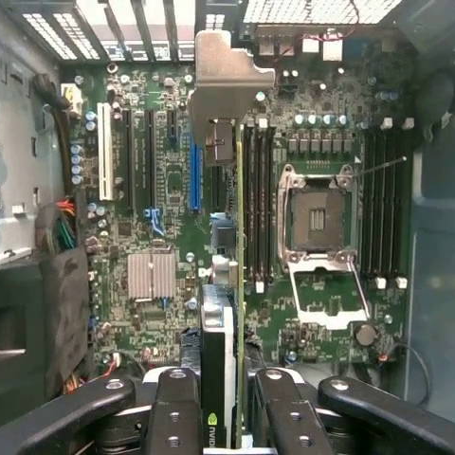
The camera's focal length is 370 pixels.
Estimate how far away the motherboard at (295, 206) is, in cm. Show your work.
Physical size: about 30.8 cm
Opposite edges: (87, 226), (409, 196)
Size in pixels = sqrt((409 - 87)^2 + (226 - 196)^2) = 323 px
Depth = focal length * physical size / size in pixels = 370 * 30.8 / 323 = 35.3 cm
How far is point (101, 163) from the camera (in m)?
0.34
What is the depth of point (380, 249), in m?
0.36
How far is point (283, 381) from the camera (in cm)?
10.5
